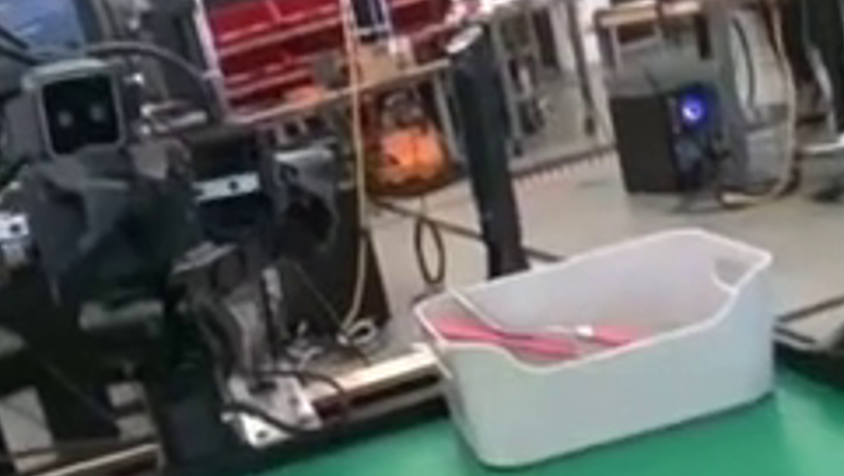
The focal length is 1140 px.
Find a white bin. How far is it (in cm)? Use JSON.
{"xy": [677, 285], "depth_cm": 76.8}
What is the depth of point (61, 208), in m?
0.583
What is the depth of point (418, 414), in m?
0.800
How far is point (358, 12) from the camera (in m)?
4.672
